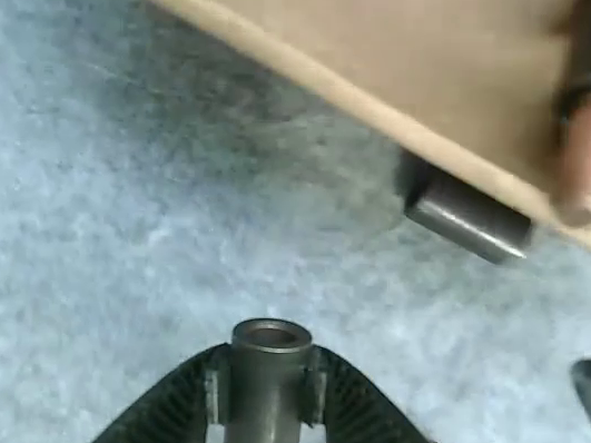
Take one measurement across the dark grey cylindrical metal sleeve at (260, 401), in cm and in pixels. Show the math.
True size ≈ 1.6 cm
Edge pixels: (231, 398), (300, 407)
Size in pixels = √((300 - 231)² + (407 - 398)²) = 70 px
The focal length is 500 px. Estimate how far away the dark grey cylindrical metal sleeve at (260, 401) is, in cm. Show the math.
Distance from the camera = focal length × true size / size in pixels = 500 × 1.6 / 70 = 11.4 cm
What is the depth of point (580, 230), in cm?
10.2
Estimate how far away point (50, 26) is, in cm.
13.6
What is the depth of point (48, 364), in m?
0.176
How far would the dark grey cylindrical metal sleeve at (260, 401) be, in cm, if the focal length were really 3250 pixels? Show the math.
Distance from the camera = focal length × true size / size in pixels = 3250 × 1.6 / 70 = 74.3 cm
